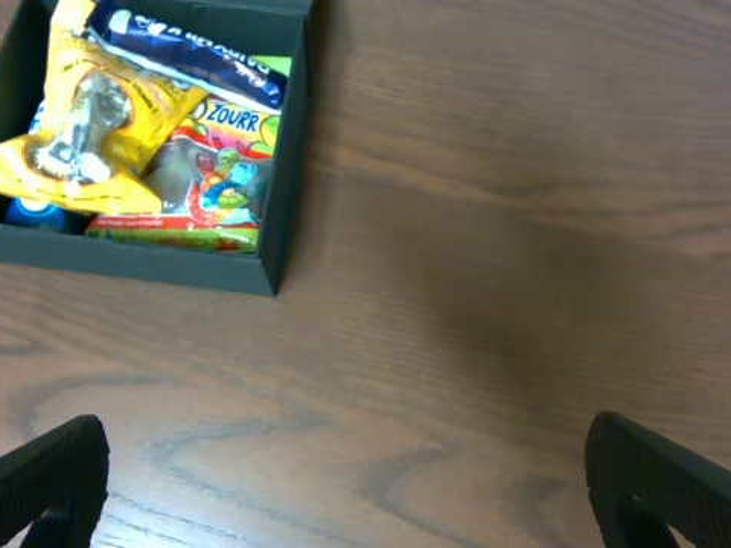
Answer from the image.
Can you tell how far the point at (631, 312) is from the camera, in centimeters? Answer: 36 centimeters
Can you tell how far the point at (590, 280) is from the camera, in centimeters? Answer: 37 centimeters
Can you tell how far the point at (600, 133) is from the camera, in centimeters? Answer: 41 centimeters
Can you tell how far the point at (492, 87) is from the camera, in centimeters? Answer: 41 centimeters
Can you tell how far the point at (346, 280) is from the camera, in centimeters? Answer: 35 centimeters
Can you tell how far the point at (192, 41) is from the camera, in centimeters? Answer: 33 centimeters
